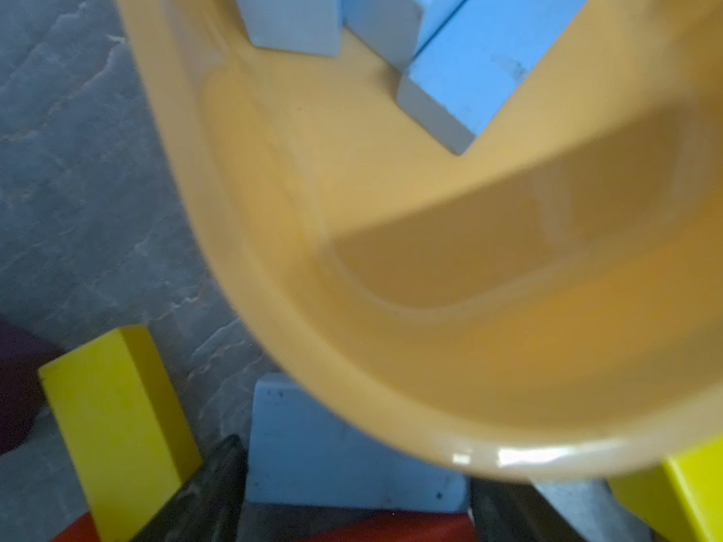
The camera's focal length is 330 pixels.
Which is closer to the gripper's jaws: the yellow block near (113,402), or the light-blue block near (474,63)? Looks like the yellow block.
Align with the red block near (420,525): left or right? right
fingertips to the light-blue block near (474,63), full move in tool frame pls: Shift 3.6 cm right, 9.2 cm up and 5.0 cm forward.
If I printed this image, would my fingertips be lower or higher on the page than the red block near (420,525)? The fingertips are higher in the image.
